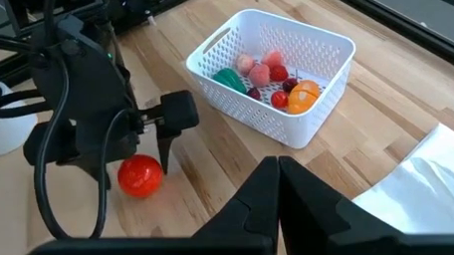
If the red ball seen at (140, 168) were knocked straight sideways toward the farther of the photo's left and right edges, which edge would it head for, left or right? right
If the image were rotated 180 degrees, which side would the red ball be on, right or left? right
